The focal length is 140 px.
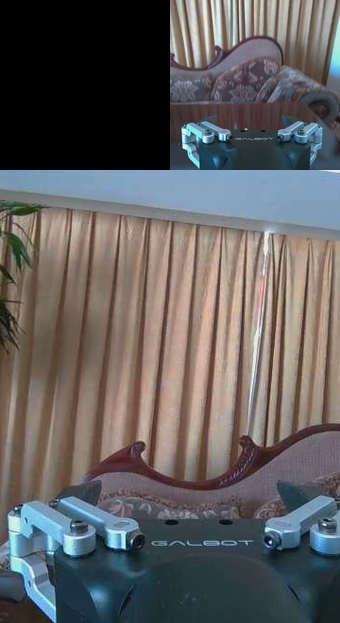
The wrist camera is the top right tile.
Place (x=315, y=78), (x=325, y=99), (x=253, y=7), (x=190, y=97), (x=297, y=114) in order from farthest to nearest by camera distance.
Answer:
1. (x=315, y=78)
2. (x=253, y=7)
3. (x=190, y=97)
4. (x=325, y=99)
5. (x=297, y=114)

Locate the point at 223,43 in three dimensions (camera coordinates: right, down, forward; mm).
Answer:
(-489, -644, 2108)

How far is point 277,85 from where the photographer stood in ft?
3.801

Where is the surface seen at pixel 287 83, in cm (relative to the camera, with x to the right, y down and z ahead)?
(24.2, -1.5, 107.0)

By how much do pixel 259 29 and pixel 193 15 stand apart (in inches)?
39.44

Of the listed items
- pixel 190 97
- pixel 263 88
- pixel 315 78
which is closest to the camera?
pixel 263 88

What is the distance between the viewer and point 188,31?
78.85 inches

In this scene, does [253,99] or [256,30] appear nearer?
[253,99]

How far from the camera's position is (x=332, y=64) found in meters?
1.999

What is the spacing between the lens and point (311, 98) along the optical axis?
98.4 cm

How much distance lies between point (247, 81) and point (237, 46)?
1.606 feet

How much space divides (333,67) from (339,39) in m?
0.370

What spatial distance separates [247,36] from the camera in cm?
217.8

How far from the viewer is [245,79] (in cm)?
148.5

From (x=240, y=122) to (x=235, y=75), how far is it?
1.061m

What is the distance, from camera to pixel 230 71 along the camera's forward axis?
1.512m

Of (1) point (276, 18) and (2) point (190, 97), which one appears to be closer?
(2) point (190, 97)

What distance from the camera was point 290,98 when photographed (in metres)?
0.967

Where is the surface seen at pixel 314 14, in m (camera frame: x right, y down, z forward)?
(0.912, -1.087, 2.206)

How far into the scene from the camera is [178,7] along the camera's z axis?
74.09 inches

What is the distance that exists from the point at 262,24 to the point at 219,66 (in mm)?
1006

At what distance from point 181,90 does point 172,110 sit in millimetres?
1031

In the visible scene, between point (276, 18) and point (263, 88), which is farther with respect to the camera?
point (276, 18)
